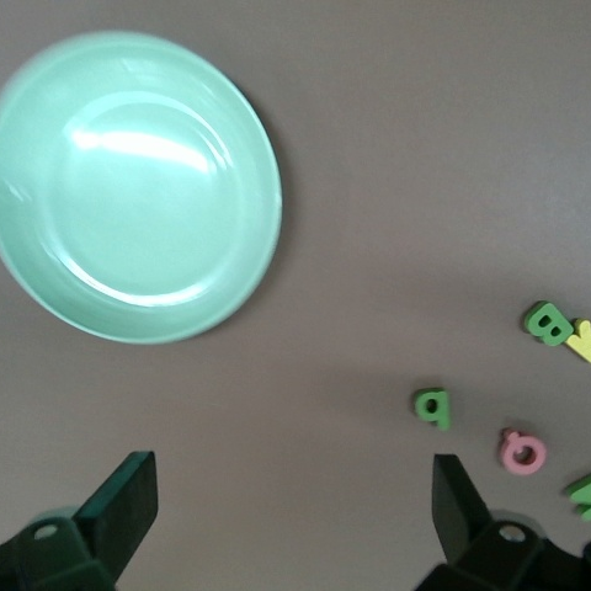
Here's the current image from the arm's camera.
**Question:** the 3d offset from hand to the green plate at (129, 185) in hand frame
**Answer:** 127 millimeters left, 128 millimeters up, 184 millimeters forward

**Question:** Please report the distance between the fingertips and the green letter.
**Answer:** 228 millimeters

